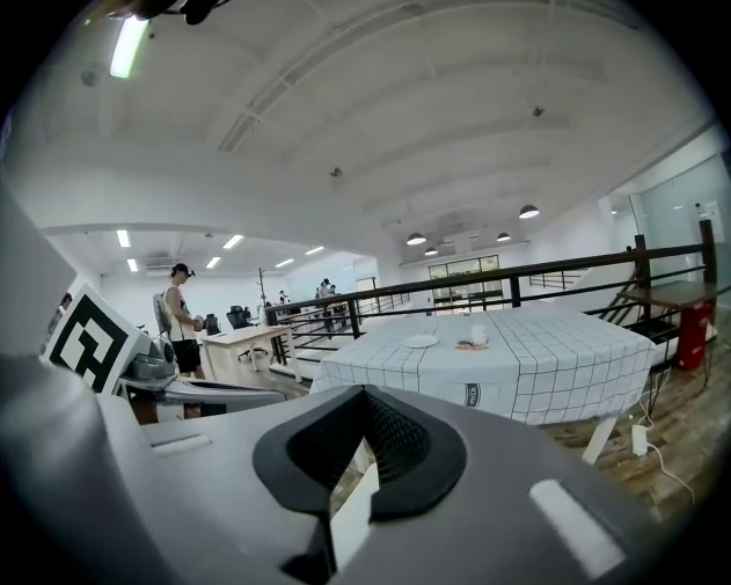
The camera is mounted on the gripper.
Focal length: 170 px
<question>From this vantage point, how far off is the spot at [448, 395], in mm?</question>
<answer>452 millimetres</answer>
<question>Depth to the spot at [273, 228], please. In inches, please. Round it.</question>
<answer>108 inches</answer>
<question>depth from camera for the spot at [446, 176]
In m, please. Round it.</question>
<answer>3.33 metres</answer>
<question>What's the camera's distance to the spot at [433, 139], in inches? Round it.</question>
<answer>95 inches</answer>
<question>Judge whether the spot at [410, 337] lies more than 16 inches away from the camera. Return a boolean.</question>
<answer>true</answer>
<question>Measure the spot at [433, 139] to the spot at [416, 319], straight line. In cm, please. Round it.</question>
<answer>324 centimetres</answer>
